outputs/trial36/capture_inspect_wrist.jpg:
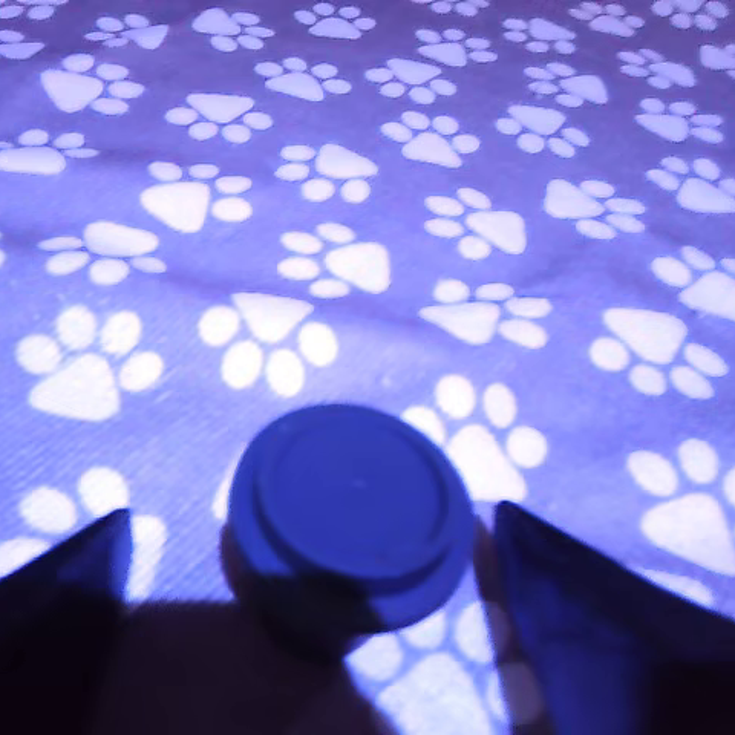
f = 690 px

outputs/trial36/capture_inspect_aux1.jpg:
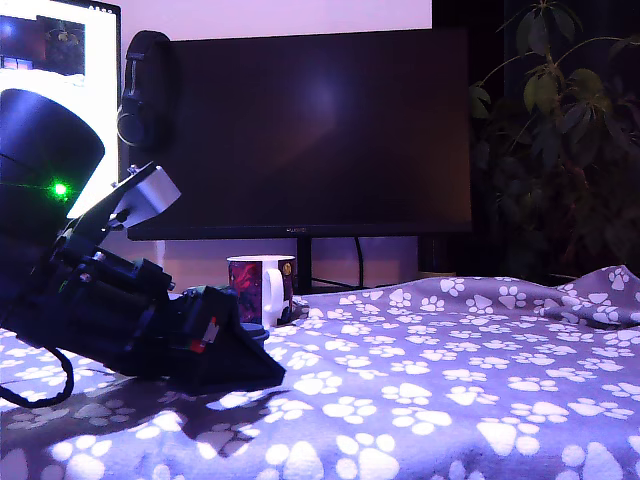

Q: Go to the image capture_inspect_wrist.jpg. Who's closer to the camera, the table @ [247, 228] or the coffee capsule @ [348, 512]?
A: The coffee capsule.
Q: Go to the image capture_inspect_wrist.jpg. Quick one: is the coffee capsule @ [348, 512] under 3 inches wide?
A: Yes.
